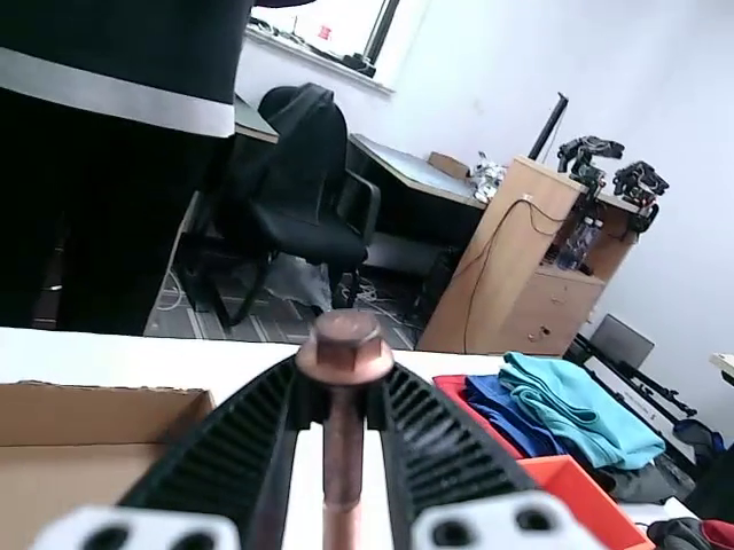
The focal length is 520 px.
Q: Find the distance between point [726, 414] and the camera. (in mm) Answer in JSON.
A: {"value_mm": 2165}
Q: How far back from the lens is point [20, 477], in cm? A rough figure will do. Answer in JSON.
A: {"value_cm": 32}
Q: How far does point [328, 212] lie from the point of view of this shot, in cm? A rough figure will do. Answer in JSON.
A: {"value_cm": 201}
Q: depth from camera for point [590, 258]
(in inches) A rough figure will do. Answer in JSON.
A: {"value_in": 83}
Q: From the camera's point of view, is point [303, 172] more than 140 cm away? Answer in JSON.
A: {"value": true}
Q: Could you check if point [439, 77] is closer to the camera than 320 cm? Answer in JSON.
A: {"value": true}
